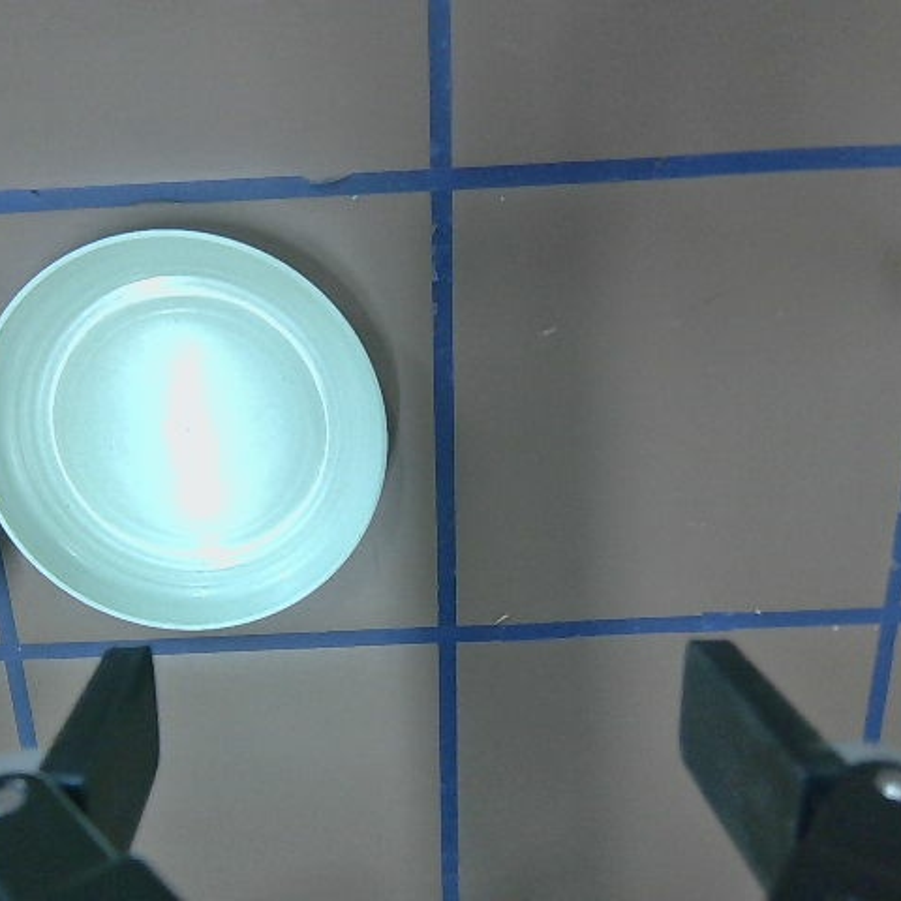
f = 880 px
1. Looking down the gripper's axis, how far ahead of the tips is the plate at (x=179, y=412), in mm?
272
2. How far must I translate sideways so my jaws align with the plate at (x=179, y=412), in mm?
left 103
